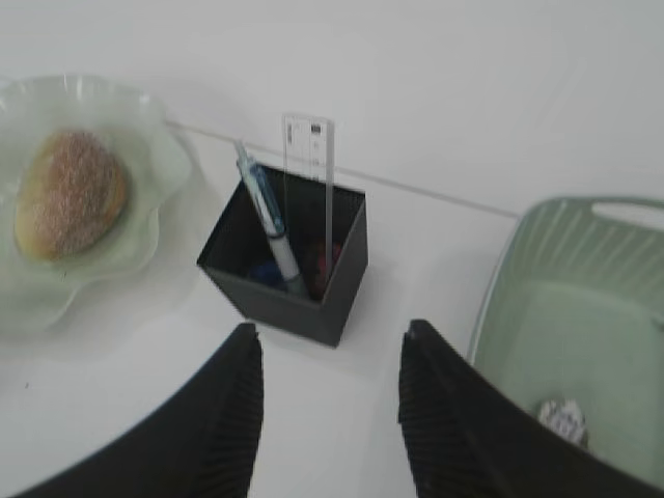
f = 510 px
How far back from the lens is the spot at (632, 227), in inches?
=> 11.7 inches
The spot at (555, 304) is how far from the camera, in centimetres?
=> 35.3 centimetres
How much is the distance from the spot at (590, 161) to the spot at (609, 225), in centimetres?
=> 12.9 centimetres
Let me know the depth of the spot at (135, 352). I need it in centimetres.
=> 36.3 centimetres
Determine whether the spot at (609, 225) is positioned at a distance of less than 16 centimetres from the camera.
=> No
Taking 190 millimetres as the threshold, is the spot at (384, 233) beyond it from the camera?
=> Yes
